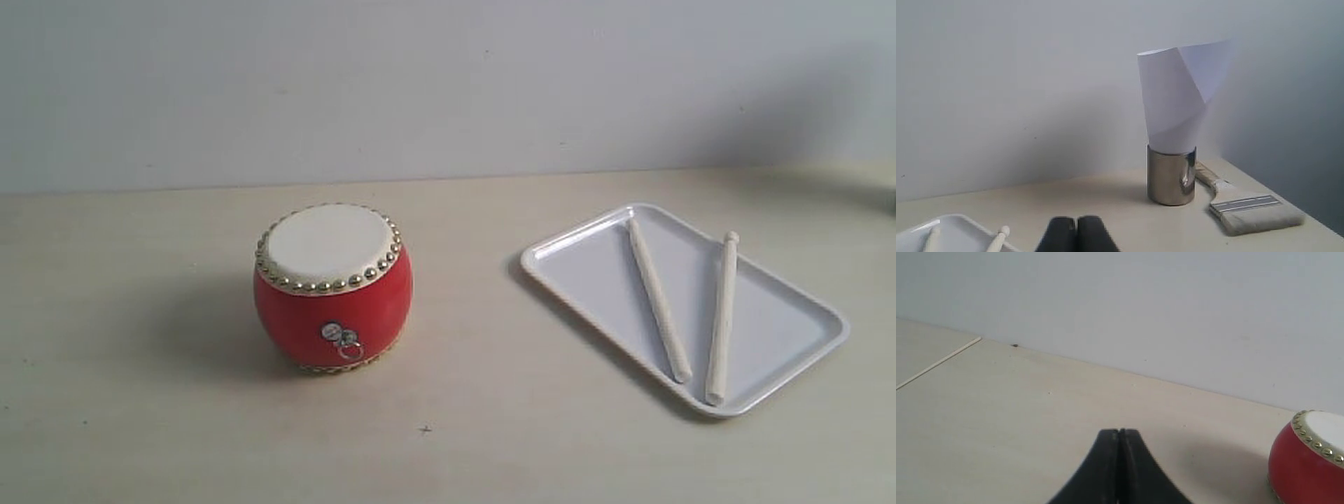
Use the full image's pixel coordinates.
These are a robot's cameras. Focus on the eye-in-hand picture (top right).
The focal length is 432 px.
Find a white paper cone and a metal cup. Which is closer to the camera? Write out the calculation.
White paper cone: at (1179, 96), depth ≈ 54.0 cm
Metal cup: at (1172, 174), depth ≈ 60.6 cm
Comparison: 54.0 < 60.6
Closer: white paper cone
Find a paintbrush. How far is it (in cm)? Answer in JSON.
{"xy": [1245, 207], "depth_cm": 58.3}
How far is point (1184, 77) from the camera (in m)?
0.523
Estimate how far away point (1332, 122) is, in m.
0.786
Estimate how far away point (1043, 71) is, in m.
0.654
